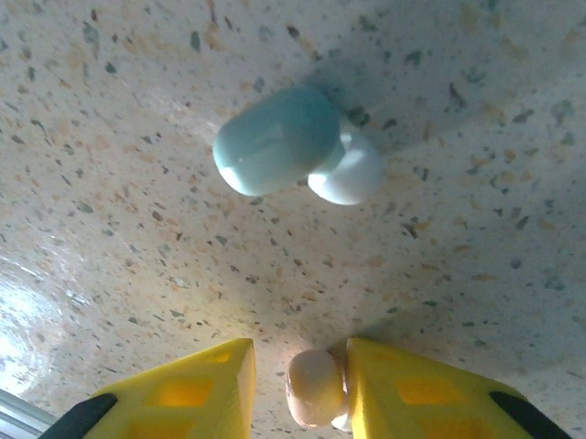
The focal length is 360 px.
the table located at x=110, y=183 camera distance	0.083 metres
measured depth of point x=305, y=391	0.084 metres
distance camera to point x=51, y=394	0.154 metres
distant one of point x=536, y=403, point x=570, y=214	point x=536, y=403
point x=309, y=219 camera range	0.075 metres
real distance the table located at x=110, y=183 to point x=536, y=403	0.115 metres
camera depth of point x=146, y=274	0.097 metres
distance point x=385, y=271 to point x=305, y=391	0.035 metres
